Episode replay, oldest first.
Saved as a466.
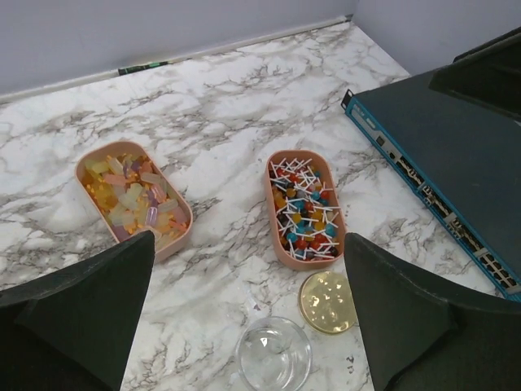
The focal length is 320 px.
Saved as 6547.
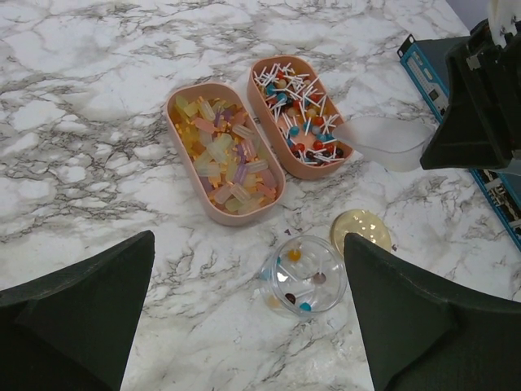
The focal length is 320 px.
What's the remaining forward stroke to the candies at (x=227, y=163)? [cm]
20.9 cm more.
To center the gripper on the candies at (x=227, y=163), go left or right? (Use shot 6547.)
My answer: left.
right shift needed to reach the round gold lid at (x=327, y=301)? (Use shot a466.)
yes
